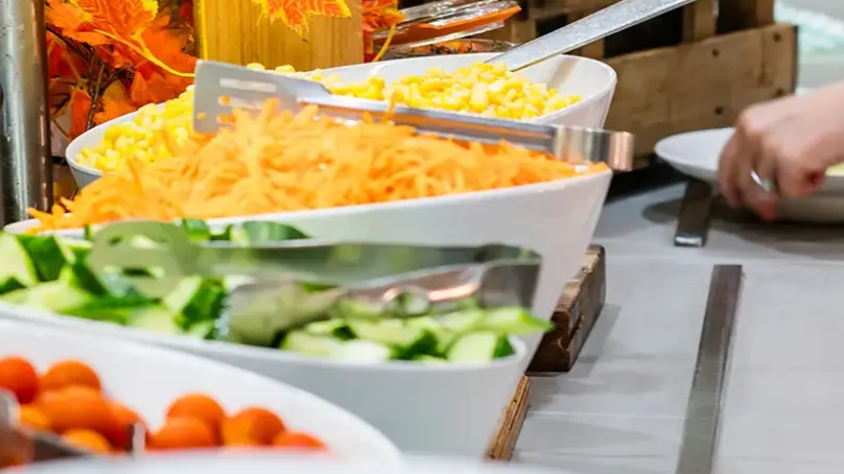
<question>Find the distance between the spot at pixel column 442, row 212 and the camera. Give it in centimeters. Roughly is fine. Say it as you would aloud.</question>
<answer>One hundred fifty-seven centimetres.</answer>
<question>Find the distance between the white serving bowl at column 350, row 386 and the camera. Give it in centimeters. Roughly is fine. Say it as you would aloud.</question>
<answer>One hundred forty-three centimetres.</answer>
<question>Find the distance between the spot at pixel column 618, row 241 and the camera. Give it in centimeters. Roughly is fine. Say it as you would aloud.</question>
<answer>Two hundred thirty centimetres.</answer>
